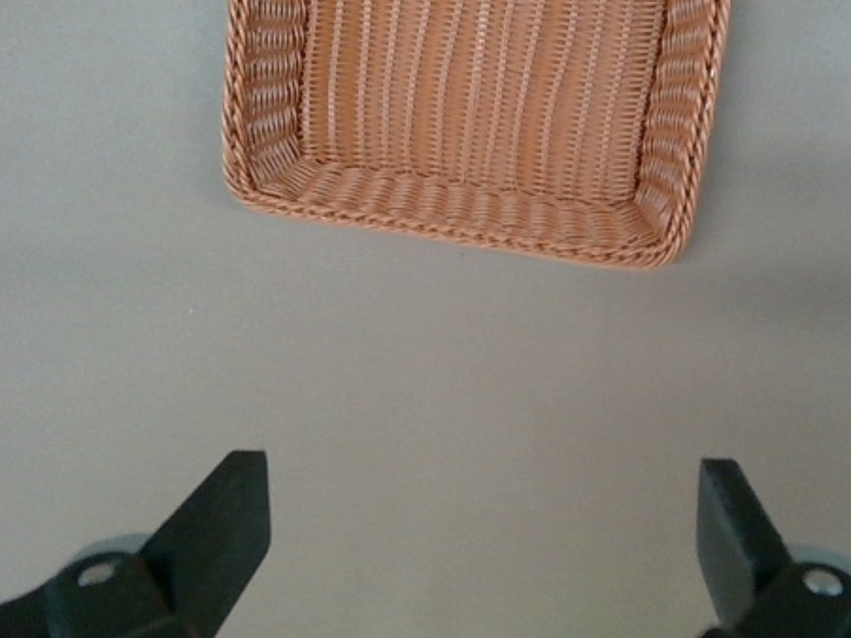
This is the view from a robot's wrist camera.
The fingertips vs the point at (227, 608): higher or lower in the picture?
The fingertips are higher in the picture.

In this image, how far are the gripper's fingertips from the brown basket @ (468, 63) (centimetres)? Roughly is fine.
Looks like 44 cm.

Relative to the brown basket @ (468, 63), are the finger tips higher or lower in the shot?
In the shot, the finger tips appear lower than the brown basket @ (468, 63).

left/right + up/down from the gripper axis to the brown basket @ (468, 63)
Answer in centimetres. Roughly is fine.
Go 4 cm left and 15 cm up.

